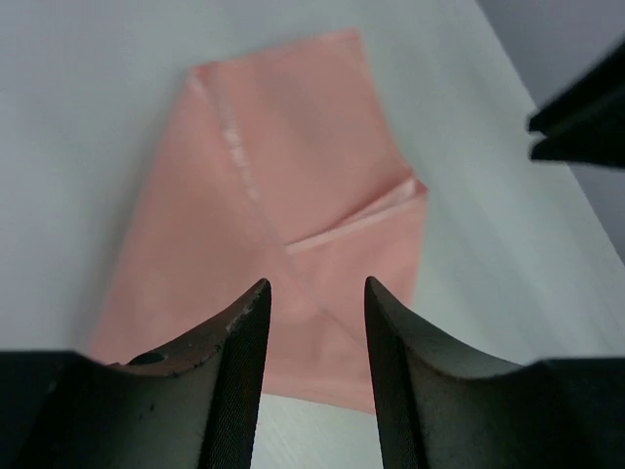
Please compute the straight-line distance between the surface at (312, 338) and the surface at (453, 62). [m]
roughly 0.396 m
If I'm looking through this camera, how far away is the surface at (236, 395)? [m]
roughly 0.090 m
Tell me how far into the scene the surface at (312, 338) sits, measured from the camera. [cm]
roughly 29.6 cm
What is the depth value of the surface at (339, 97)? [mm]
roughly 369 mm
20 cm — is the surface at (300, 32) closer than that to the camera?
no
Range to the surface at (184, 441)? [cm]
roughly 6.1 cm
